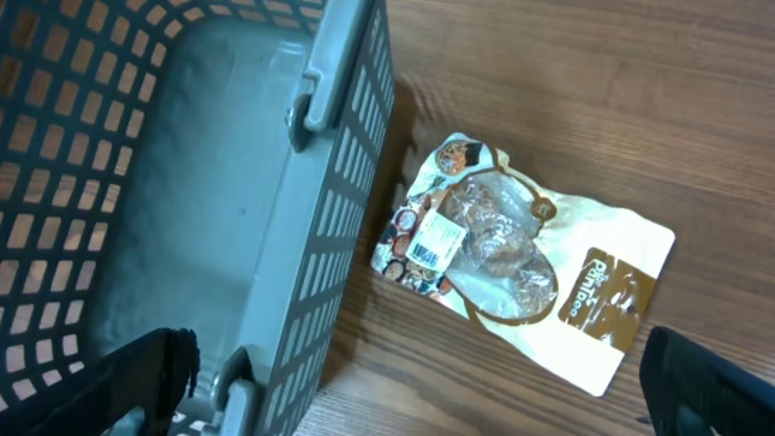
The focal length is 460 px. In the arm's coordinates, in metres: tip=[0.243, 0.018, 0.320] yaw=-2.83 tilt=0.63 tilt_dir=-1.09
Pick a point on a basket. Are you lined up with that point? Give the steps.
Basket: at (163, 205)
Going straight down, the gripper lands at: (454, 287)
Gap right in the picture ~ -0.283 m
Gap up in the picture ~ 0.072 m
Picture right, in the arm's axes = (cos(yaw), sin(yaw)) = (cos(-2.83), sin(-2.83)) = (-0.952, -0.307)
Picture up, in the arm's axes = (-sin(yaw), cos(yaw)) = (0.307, -0.952)
Move = gap right * picture right + gap up * picture up = -0.283 * (-0.952, -0.307) + 0.072 * (0.307, -0.952) = (0.292, 0.018) m
Goal = tip + move = (0.243, 0.018) + (0.292, 0.018) = (0.535, 0.036) m
Length of the move = sqrt(0.292**2 + 0.018**2) = 0.293 m
Lined up (within 0.02 m)? 0.293 >= 0.02, so no
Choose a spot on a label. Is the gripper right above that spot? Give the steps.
Label: at (439, 237)
Going straight down, the gripper lands at: (454, 287)
Gap right in the picture ~ -0.013 m
Gap up in the picture ~ 0.043 m
Picture right, in the arm's axes = (cos(yaw), sin(yaw)) = (cos(-2.83), sin(-2.83)) = (-0.952, -0.307)
Picture up, in the arm's axes = (-sin(yaw), cos(yaw)) = (0.307, -0.952)
Move = gap right * picture right + gap up * picture up = -0.013 * (-0.952, -0.307) + 0.043 * (0.307, -0.952) = (0.026, -0.037) m
Goal = tip + move = (0.243, 0.018) + (0.026, -0.037) = (0.269, -0.019) m
Length of the move = sqrt(0.026**2 + (-0.037)**2) = 0.045 m
Lined up (within 0.02 m)? 0.045 >= 0.02, so no
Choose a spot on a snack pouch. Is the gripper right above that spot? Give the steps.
Snack pouch: at (540, 261)
Going straight down, the gripper lands at: (454, 287)
Gap right in the picture ~ 0.075 m
Gap up in the picture ~ 0.023 m
Picture right, in the arm's axes = (cos(yaw), sin(yaw)) = (cos(-2.83), sin(-2.83)) = (-0.952, -0.307)
Picture up, in the arm's axes = (-sin(yaw), cos(yaw)) = (0.307, -0.952)
Move = gap right * picture right + gap up * picture up = 0.075 * (-0.952, -0.307) + 0.023 * (0.307, -0.952) = (-0.064, -0.045) m
Goal = tip + move = (0.243, 0.018) + (-0.064, -0.045) = (0.179, -0.027) m
Length of the move = sqrt((-0.064)**2 + (-0.045)**2) = 0.078 m
Lined up (within 0.02 m)? 0.078 >= 0.02, so no
